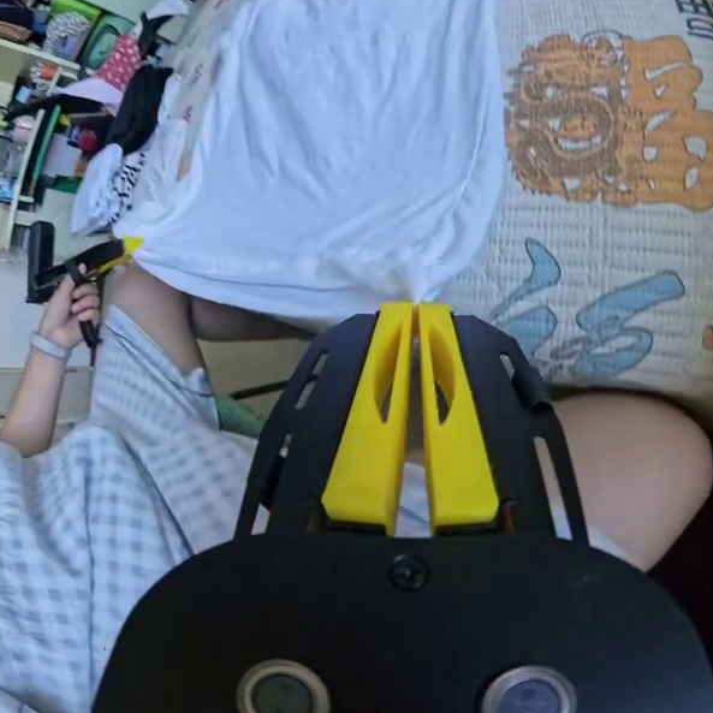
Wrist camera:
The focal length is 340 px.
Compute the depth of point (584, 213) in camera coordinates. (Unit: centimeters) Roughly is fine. 16 centimeters
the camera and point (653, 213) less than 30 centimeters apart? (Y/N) Y
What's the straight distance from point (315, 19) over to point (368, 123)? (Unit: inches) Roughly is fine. 9 inches
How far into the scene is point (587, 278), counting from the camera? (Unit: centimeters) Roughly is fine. 17 centimeters
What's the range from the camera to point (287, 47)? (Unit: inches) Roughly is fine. 13 inches
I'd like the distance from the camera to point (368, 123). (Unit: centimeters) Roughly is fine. 26 centimeters
